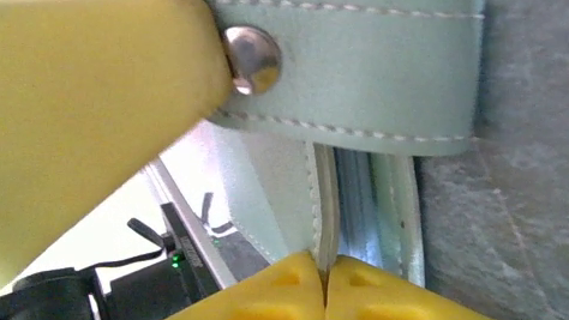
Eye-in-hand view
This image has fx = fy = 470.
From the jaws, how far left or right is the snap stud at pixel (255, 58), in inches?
0.4 inches to the left
